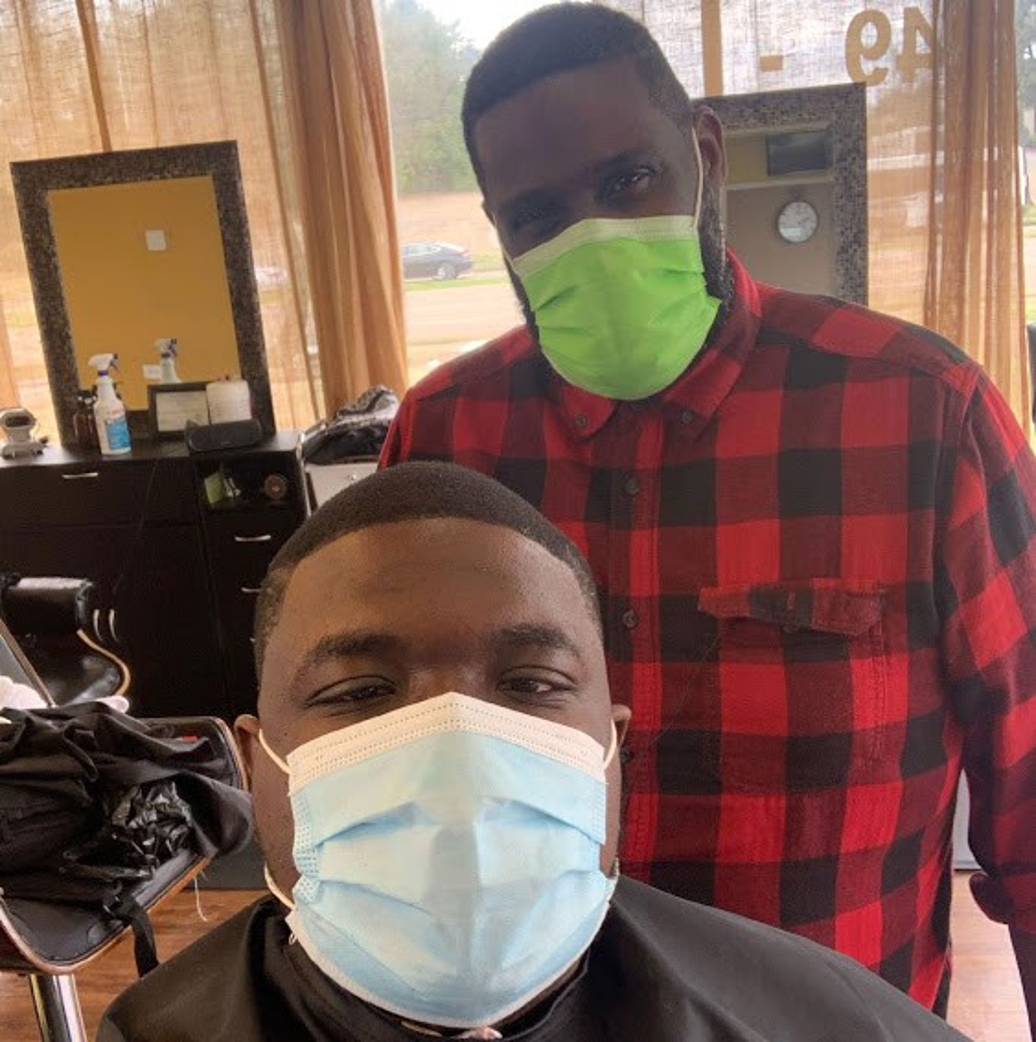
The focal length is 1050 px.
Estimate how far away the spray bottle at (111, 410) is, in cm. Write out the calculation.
Edge pixels: (99, 353), (117, 455)
True span ≈ 31.6 cm
Span in pixels = √((117 - 99)² + (455 - 353)²) = 104 px
Depth = focal length · true span / span in pixels = 1050 · 31.6 / 104 = 319.0 cm
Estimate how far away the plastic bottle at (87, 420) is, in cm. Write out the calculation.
Edge pixels: (82, 389), (87, 451)
True span ≈ 19.6 cm
Span in pixels = √((87 - 82)² + (451 - 389)²) = 62 px
Depth = focal length · true span / span in pixels = 1050 · 19.6 / 62 = 331.9 cm
